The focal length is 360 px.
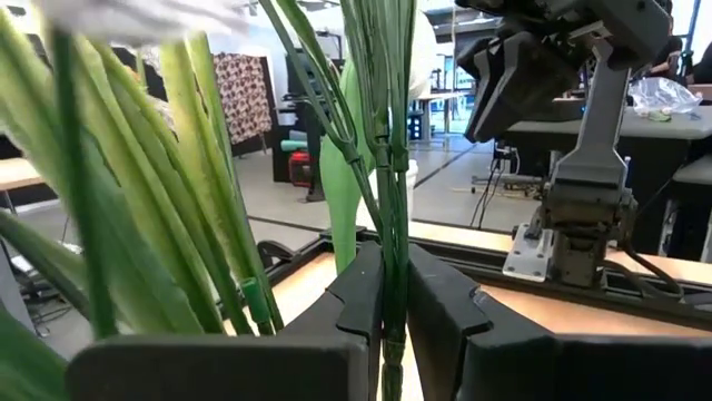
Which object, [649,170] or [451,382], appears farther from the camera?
[649,170]

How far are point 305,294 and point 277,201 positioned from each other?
3420 millimetres

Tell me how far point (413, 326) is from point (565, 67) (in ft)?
0.816

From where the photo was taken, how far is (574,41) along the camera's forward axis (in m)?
0.244

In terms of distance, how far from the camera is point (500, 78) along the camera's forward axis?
298 millimetres

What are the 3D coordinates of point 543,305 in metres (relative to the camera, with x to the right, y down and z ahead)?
(0.221, 0.122, 0.430)

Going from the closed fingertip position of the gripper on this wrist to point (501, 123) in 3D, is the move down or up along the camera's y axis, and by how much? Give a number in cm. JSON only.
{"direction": "up", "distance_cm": 8.2}

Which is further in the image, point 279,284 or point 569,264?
point 279,284

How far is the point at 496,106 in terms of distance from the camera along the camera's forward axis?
10.87 inches

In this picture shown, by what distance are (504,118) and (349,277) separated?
243mm

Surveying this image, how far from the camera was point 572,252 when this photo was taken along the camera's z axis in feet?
1.430

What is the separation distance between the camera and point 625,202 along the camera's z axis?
39.2cm

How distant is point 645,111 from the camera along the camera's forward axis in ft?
3.066

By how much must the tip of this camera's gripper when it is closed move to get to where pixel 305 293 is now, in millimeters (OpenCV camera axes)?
(-83, 102, 380)

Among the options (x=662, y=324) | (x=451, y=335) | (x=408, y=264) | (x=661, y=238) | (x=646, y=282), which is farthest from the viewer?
(x=661, y=238)

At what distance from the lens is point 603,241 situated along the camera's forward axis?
1.375 ft

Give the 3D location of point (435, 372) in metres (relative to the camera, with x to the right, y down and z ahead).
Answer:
(0.016, 0.036, 0.077)

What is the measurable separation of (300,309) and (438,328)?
15.99 inches

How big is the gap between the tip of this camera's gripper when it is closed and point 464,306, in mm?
43

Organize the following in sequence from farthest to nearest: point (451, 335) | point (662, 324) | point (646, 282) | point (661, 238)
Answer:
point (661, 238)
point (646, 282)
point (662, 324)
point (451, 335)

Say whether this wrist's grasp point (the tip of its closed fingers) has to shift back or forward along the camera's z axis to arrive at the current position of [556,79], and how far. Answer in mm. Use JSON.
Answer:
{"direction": "forward", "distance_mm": 154}

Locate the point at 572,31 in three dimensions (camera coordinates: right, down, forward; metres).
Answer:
(0.144, -0.116, 0.241)

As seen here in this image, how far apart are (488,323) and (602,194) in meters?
0.411

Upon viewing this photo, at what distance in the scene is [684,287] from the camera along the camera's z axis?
1.380 feet

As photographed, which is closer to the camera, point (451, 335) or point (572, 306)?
point (451, 335)

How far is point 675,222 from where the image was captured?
80.4cm

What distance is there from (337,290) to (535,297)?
450 millimetres
